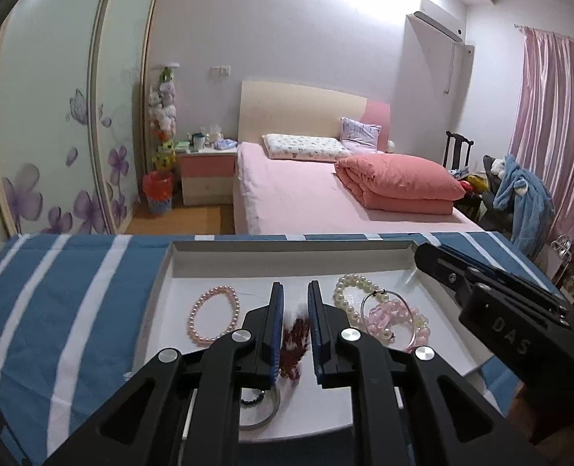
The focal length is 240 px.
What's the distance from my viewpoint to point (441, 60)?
I'd estimate 184.3 cm.
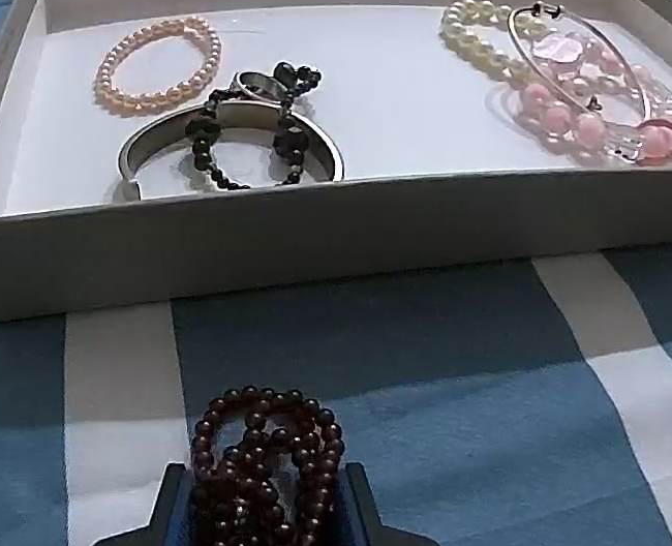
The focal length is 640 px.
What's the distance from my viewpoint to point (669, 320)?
I'd estimate 17.1 cm.
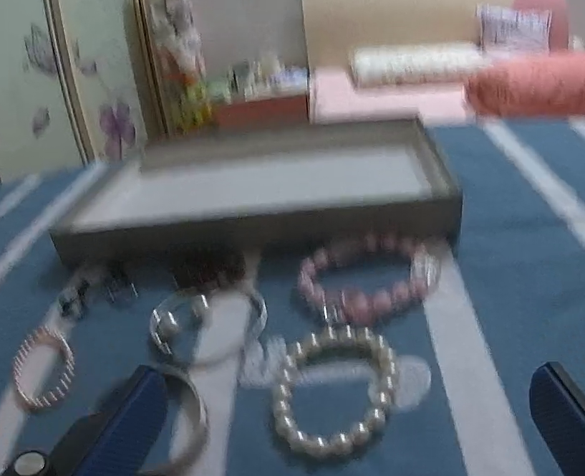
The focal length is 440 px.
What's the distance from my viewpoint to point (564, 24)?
I'd estimate 190.5 cm.
